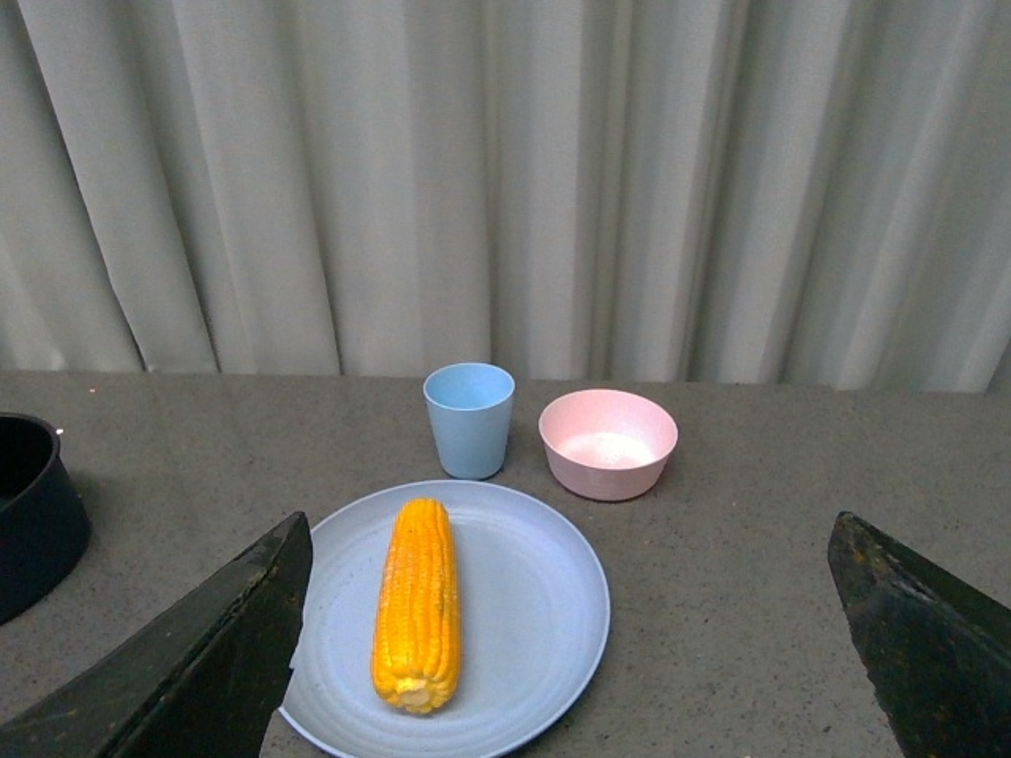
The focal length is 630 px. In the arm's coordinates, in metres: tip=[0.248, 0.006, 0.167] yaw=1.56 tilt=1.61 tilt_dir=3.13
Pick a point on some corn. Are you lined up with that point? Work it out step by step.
Corn: pixel (416, 643)
Where the gripper would land if it went straight down: below the picture
Error right in the picture ≈ -0.065 m
Error up in the picture ≈ 0.165 m
Picture right, in the arm's axes = (cos(yaw), sin(yaw)) = (cos(1.56), sin(1.56)) = (0.011, 1.000)
Picture up, in the arm's axes = (-sin(yaw), cos(yaw)) = (-1.000, 0.011)
Move = error right × picture right + error up × picture up = -0.065 × (0.011, 1.000) + 0.165 × (-1.000, 0.011) = (-0.166, -0.063) m
Goal = tip + move = (0.248, 0.006) + (-0.166, -0.063) = (0.082, -0.057) m
Length of the move = √((-0.166)² + (-0.063)²) = 0.178 m
Lined up (within 0.02 m)? 0.178 ≥ 0.02, so no
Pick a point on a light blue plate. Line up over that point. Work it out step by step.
Light blue plate: pixel (534, 600)
Where the gripper would land if it went straight down: below the picture
Error right in the picture ≈ 0.004 m
Error up in the picture ≈ 0.235 m
Picture right, in the arm's axes = (cos(yaw), sin(yaw)) = (cos(1.56), sin(1.56)) = (0.011, 1.000)
Picture up, in the arm's axes = (-sin(yaw), cos(yaw)) = (-1.000, 0.011)
Move = error right × picture right + error up × picture up = 0.004 × (0.011, 1.000) + 0.235 × (-1.000, 0.011) = (-0.235, 0.007) m
Goal = tip + move = (0.248, 0.006) + (-0.235, 0.007) = (0.013, 0.013) m
Length of the move = √((-0.235)² + 0.007²) = 0.235 m
Lined up to begin with (within 0.02 m)? 0.235 ≥ 0.02, so no
